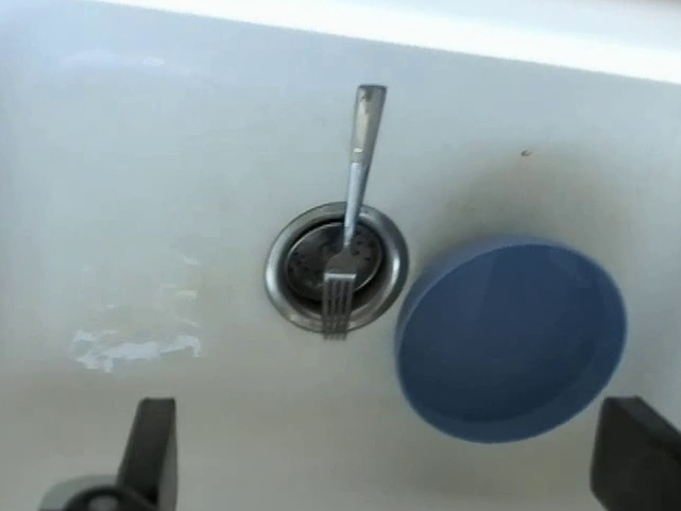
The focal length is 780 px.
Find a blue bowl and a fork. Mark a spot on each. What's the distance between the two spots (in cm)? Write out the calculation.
Blue bowl: pixel (508, 341), depth ≈ 64.5 cm
Fork: pixel (354, 204), depth ≈ 60.6 cm
Gap in the image plane ≈ 17.1 cm
Depth gap = 64.5 - 60.6 = 3.9 cm
Straight-line distance = √(gap in the image plane² + depth gap²) = √(17.1² + 3.9²) = 17.5 cm
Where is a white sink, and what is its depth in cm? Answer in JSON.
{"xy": [111, 213], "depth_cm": 57.5}
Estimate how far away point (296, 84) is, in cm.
54.8
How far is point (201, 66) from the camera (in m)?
0.532
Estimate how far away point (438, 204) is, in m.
0.613
